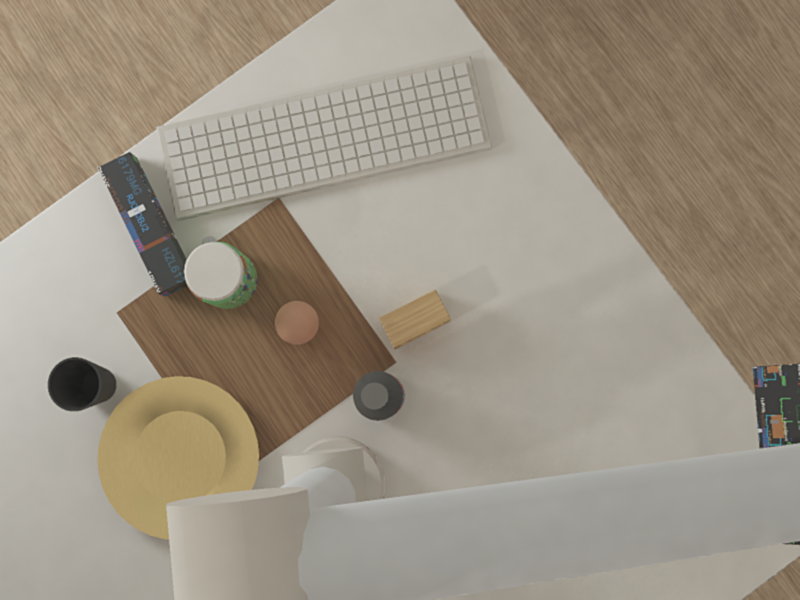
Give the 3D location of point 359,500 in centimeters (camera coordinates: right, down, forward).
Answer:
(-4.6, 22.9, 130.8)

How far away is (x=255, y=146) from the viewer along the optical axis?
5.035 ft

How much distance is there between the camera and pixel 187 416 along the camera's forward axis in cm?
151.9

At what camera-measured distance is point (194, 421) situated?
1.519 metres

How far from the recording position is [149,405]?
4.971 ft

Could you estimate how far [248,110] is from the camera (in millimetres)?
1542

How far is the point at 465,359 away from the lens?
4.993 ft

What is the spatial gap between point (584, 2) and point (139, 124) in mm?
992

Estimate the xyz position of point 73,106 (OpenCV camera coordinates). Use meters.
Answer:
(-0.704, -0.417, 2.472)

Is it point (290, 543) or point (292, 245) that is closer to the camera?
point (290, 543)

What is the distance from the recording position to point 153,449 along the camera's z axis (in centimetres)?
151.7

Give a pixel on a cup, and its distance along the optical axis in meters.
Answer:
(80, 384), 1.520 meters

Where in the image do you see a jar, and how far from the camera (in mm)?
[220, 275], 1424 mm

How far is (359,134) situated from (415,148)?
0.077 meters

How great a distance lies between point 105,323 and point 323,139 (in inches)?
15.05

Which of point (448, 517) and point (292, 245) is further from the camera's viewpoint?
point (292, 245)

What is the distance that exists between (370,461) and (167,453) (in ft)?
0.892

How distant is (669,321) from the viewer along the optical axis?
4.986ft

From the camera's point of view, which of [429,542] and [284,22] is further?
[284,22]
